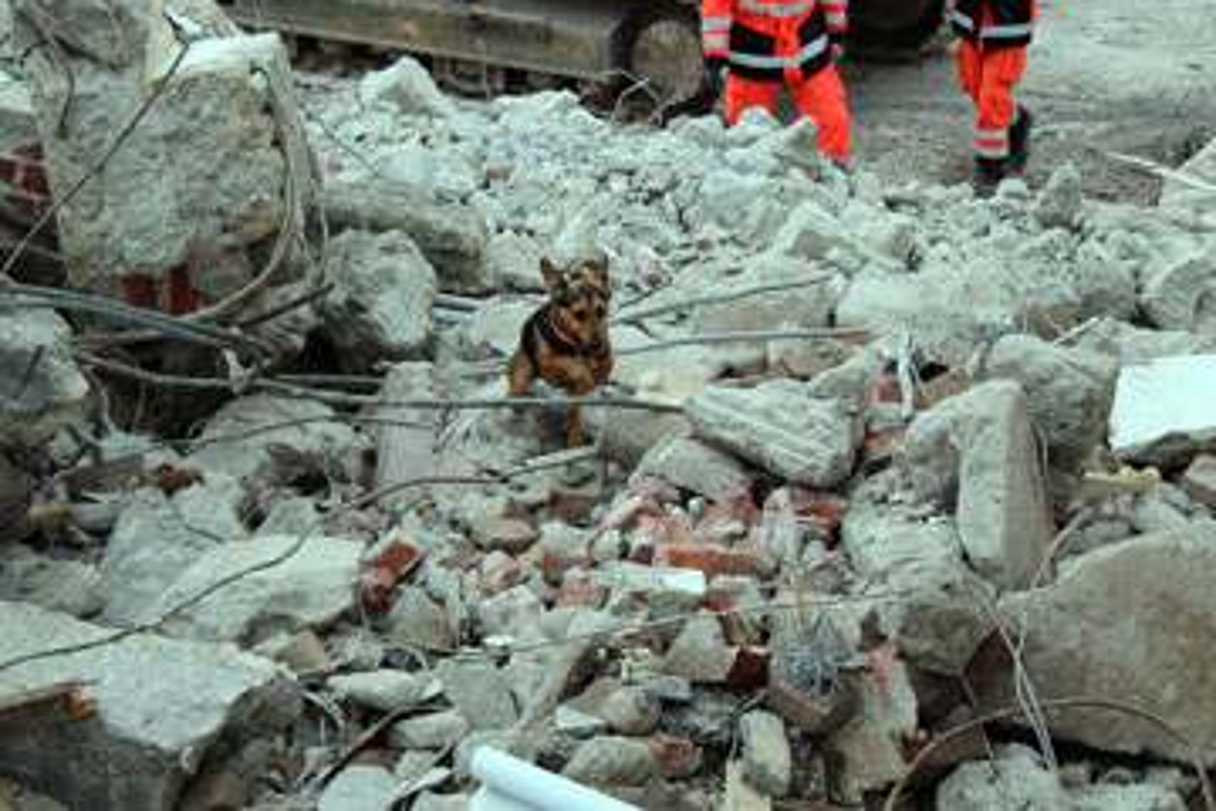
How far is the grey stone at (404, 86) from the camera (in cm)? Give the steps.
Edges: (361, 79), (450, 108)
True size ≈ 36.8 cm
Apparent size = √((450 - 361)² + (108 - 79)²) = 94 px
Focal length ≈ 2450 px
Distance from the camera = focal length × true size / apparent size = 2450 × 36.8 / 94 = 959.1 cm
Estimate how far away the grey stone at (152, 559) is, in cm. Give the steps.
Edges: (185, 523), (98, 616)
True size ≈ 27.6 cm
Apparent size = √((185 - 98)² + (616 - 523)²) = 127 px
Distance from the camera = focal length × true size / apparent size = 2450 × 27.6 / 127 = 532.4 cm
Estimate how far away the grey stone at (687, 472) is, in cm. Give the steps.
Edges: (645, 452), (752, 487)
True size ≈ 26.2 cm
Apparent size = √((752 - 645)² + (487 - 452)²) = 113 px
Distance from the camera = focal length × true size / apparent size = 2450 × 26.2 / 113 = 568.1 cm
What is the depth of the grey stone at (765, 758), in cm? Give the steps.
Edges: (762, 708), (770, 795)
True size ≈ 16.4 cm
Apparent size = √((770 - 762)² + (795 - 708)²) = 87 px
Distance from the camera = focal length × true size / apparent size = 2450 × 16.4 / 87 = 461.8 cm
